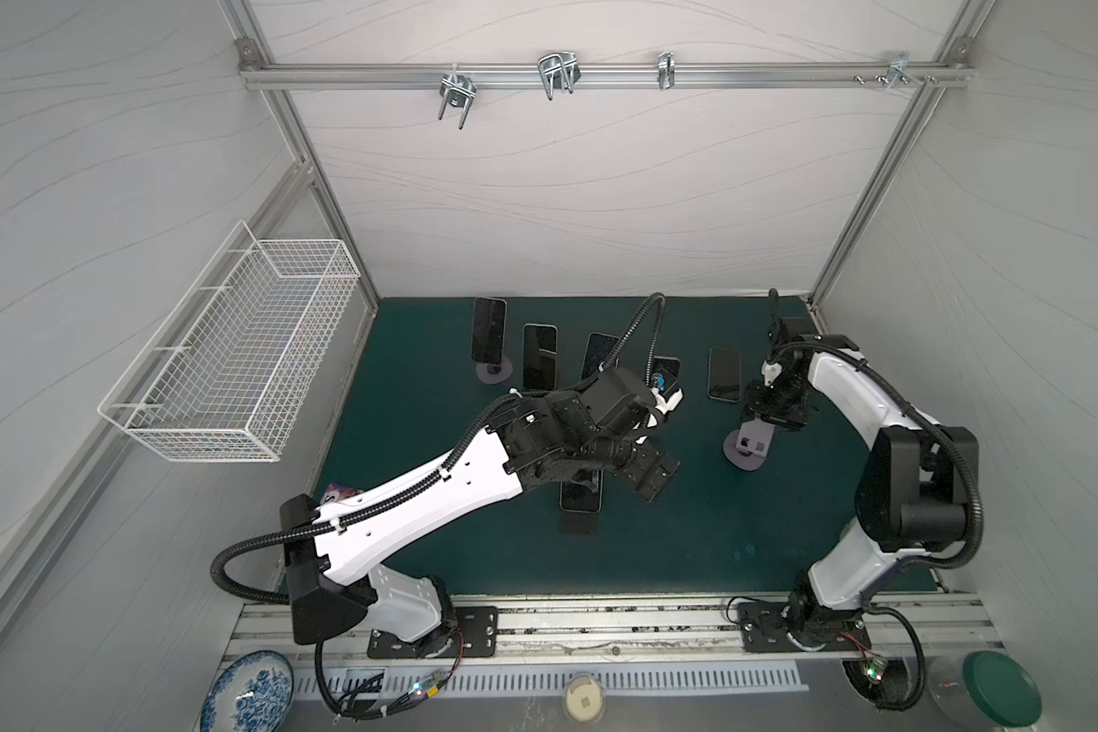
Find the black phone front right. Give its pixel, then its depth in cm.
(725, 365), 110.3 cm
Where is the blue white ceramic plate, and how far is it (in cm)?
(254, 692), 68.6 cm
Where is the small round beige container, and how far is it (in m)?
(584, 695), 0.611 m
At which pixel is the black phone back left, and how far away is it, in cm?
(490, 347), 102.8 cm
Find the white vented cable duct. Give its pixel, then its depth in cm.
(393, 682), 71.1 cm
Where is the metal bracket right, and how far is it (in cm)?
(900, 70), 78.4 cm
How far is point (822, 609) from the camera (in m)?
0.645
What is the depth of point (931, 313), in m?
0.867
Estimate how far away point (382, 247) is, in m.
1.127
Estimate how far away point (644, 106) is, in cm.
88.2
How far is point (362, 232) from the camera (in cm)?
110.6
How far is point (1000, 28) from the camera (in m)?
0.771
